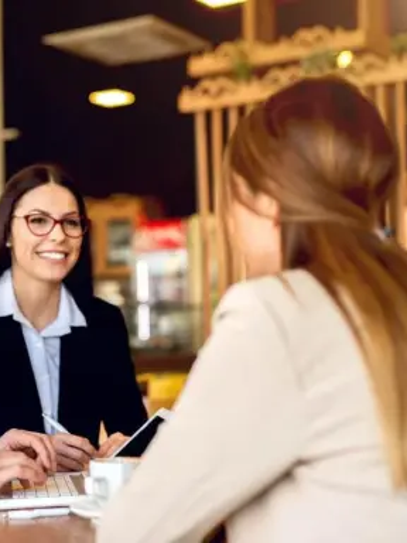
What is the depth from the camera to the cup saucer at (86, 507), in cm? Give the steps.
Edges: (70, 504), (101, 514)
Physical size across the view ≈ 4.9 cm
Size in pixels = √((101 - 70)² + (514 - 504)²) = 33 px
Focal length ≈ 910 px
Distance = focal length × physical size / size in pixels = 910 × 4.9 / 33 = 135.1 cm
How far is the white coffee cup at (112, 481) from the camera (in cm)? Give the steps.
Edges: (88, 465), (137, 464)
Physical size across the view ≈ 7.6 cm
Size in pixels = √((137 - 88)² + (465 - 464)²) = 49 px
Distance = focal length × physical size / size in pixels = 910 × 7.6 / 49 = 141.1 cm
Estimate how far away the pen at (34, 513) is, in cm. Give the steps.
Edges: (6, 516), (70, 512)
Physical size across the view ≈ 10.0 cm
Size in pixels = √((70 - 6)² + (516 - 512)²) = 64 px
Distance = focal length × physical size / size in pixels = 910 × 10.0 / 64 = 142.2 cm
